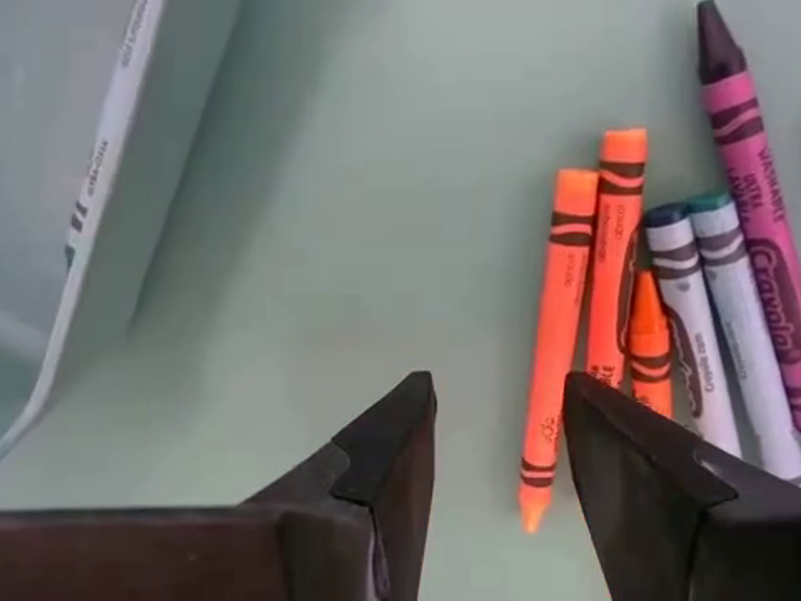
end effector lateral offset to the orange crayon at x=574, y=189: 1.7 centimetres right
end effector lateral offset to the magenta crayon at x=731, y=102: 4.6 centimetres right
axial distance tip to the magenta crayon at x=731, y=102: 1.7 centimetres
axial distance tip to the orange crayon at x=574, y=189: 2.1 centimetres
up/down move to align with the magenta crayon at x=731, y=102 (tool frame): 5.6 centimetres up
